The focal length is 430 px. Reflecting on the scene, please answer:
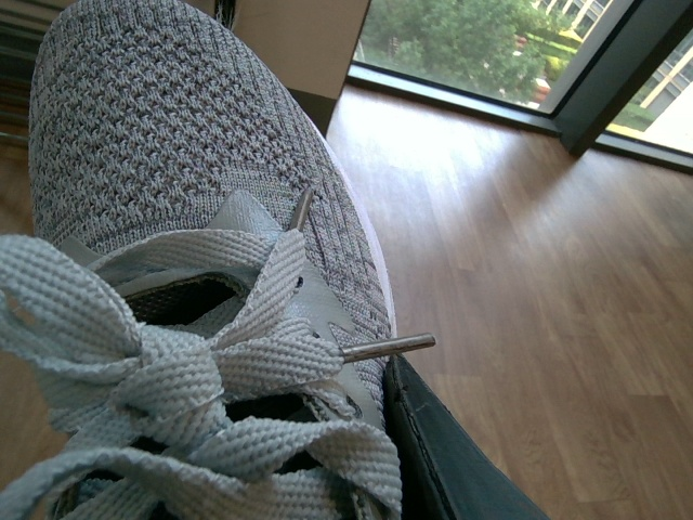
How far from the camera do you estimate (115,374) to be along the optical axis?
0.201 feet

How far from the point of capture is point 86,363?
2.47 inches

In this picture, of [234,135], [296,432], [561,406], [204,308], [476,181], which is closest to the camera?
[296,432]

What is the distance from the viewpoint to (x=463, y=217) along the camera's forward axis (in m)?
1.023

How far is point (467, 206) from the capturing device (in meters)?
1.056

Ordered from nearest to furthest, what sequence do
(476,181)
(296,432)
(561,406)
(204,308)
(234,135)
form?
1. (296,432)
2. (204,308)
3. (234,135)
4. (561,406)
5. (476,181)

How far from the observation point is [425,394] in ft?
0.252

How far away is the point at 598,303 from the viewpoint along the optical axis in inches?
39.02

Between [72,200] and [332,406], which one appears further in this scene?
[72,200]

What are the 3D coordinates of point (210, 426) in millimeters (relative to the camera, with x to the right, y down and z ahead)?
(-20, 23, 62)

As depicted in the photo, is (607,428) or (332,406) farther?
(607,428)

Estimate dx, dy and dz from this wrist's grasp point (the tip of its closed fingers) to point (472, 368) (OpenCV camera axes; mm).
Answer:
(216, 162, 666)

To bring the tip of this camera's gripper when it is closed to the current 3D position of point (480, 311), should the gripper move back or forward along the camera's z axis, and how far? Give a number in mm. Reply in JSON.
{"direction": "forward", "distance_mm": 753}

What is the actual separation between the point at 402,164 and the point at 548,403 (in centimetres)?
62.9

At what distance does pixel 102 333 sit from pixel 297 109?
8.1cm

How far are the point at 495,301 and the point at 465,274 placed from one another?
82 millimetres

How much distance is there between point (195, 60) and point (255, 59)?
0.055 feet

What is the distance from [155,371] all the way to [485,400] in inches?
29.81

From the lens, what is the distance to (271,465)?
0.197ft

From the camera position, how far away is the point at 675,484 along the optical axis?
0.771m

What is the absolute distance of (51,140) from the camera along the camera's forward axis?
10.7 cm

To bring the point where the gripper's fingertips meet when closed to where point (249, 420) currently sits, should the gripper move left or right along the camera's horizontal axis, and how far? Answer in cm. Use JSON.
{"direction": "left", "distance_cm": 2.2}

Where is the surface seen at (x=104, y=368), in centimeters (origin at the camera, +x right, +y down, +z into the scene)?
(-3.5, 1.5, 6.1)

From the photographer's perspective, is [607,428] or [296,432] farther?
[607,428]

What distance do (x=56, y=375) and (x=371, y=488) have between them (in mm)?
49

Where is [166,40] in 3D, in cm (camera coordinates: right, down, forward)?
(-4.9, -6.1, 11.5)

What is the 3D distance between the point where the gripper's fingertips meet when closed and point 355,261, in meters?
0.024
